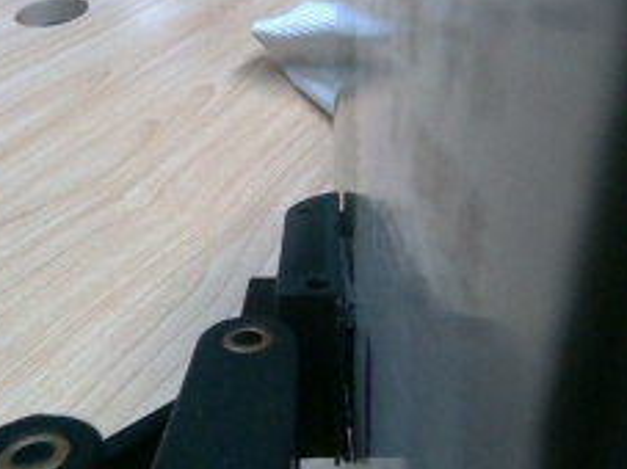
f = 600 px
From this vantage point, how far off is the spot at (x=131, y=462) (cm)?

7.6 cm.

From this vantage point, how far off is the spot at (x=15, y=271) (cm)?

23.7 cm.

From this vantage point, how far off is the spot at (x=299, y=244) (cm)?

10.7 cm.

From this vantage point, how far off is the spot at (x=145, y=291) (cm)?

22.7 cm.

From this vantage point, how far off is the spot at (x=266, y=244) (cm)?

24.2 cm.

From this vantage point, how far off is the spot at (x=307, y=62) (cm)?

32.1 cm.

